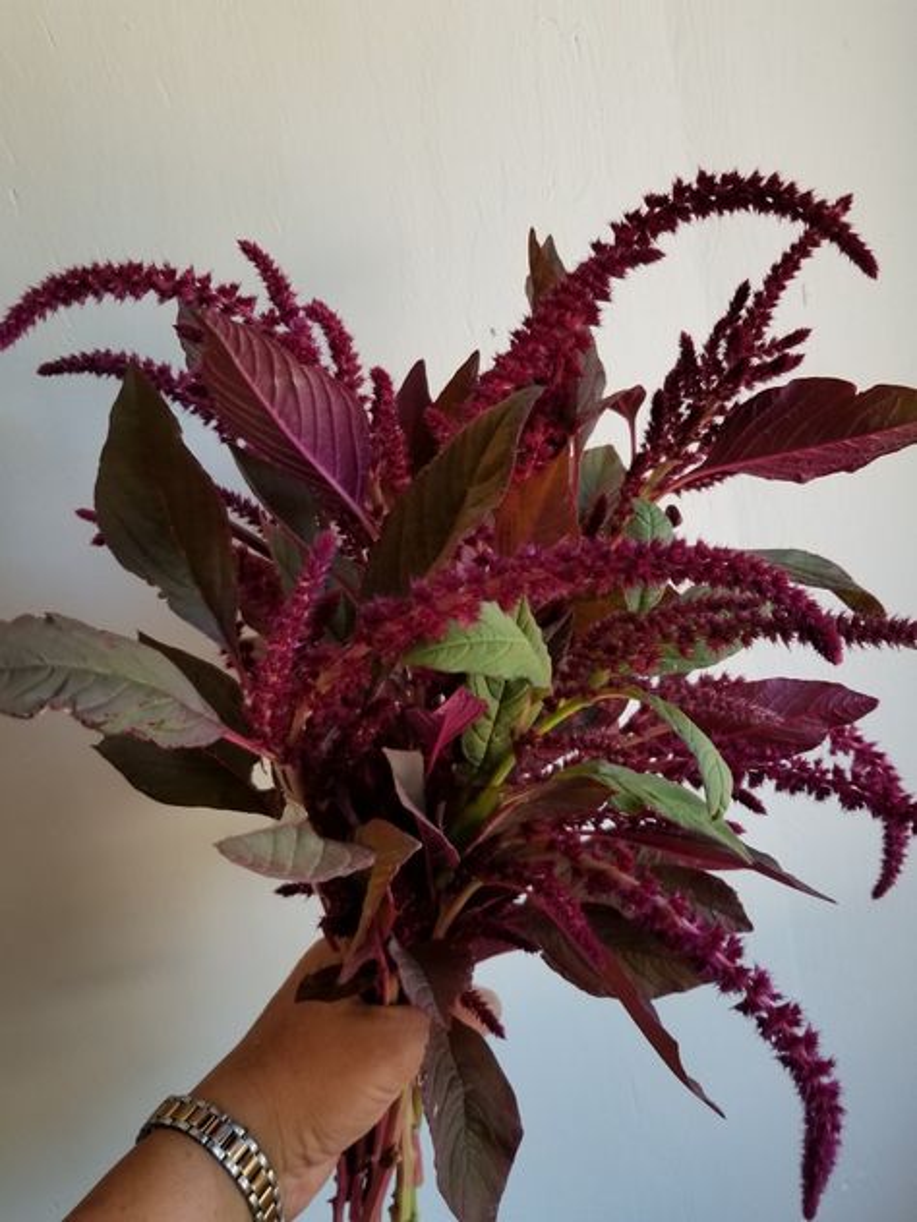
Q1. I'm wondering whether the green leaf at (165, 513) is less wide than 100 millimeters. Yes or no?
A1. yes

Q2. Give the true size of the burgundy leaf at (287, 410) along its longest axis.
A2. about 109 millimeters

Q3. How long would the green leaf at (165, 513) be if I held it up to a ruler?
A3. about 116 millimeters

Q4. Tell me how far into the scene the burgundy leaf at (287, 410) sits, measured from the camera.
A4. about 590 millimeters

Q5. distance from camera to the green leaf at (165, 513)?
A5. about 599 millimeters

